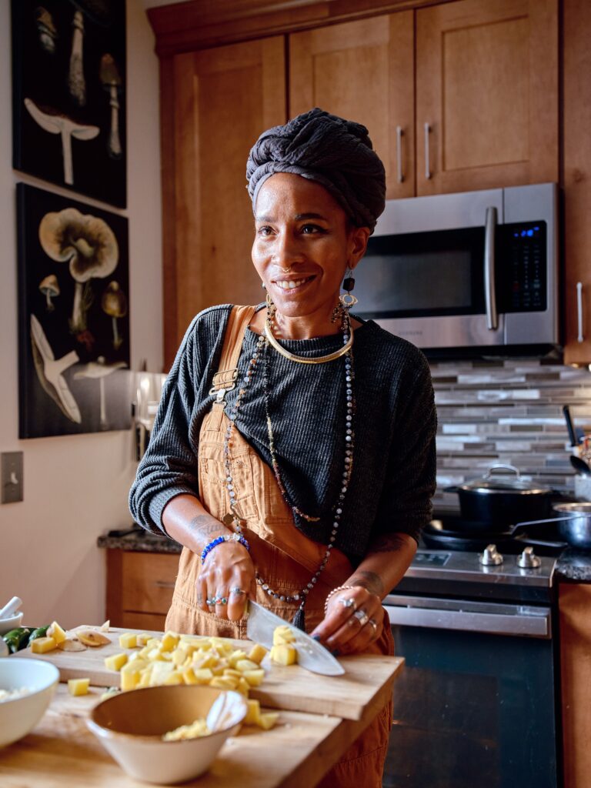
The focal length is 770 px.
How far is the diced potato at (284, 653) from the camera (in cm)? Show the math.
Opposite edges: (268, 655), (297, 655)
Actual size: about 3.3 cm
Size in the image = 297 - 268 = 29 px
Depth = focal length * actual size / size in the image = 770 * 3.3 / 29 = 87.6 cm
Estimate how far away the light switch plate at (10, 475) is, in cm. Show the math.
Opposite edges: (11, 451), (11, 504)
Actual size: about 13.9 cm
Size in the image = 504 - 451 = 53 px
Depth = focal length * actual size / size in the image = 770 * 13.9 / 53 = 201.9 cm
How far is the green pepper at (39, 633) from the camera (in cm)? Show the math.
Opposite edges: (28, 644), (49, 625)
Actual size: about 3.9 cm
Size in the image = sqrt((49 - 28)^2 + (644 - 625)^2) = 28 px
Depth = focal length * actual size / size in the image = 770 * 3.9 / 28 = 107.2 cm
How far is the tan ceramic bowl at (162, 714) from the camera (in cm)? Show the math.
Opposite edges: (87, 719), (243, 719)
Actual size: about 14.3 cm
Size in the image = 243 - 87 = 156 px
Depth = focal length * actual size / size in the image = 770 * 14.3 / 156 = 70.6 cm
